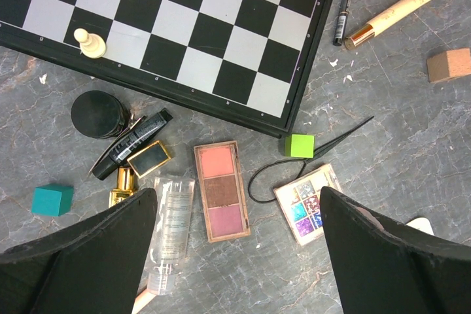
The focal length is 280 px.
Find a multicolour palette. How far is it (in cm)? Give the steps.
Position in the image: (221, 186)
Opposite edges: (215, 144), (229, 239)
Size in pixels = √((229 - 215)² + (239 - 144)²) = 96 px
Actual size ≈ 10.5 cm
Depth = focal length × actual size / size in pixels = 280 × 10.5 / 96 = 30.6 cm
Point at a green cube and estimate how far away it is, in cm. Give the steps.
Position in the image: (52, 201)
Opposite edges: (50, 215), (54, 184)
Size in pixels = √((54 - 50)² + (215 - 184)²) = 31 px
Actual size ≈ 3.0 cm
Depth = focal length × actual size / size in pixels = 280 × 3.0 / 31 = 27.1 cm
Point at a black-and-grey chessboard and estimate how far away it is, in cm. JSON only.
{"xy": [216, 55], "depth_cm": 27.2}
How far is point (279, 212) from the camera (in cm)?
32.2
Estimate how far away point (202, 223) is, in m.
0.312
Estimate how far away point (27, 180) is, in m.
0.288
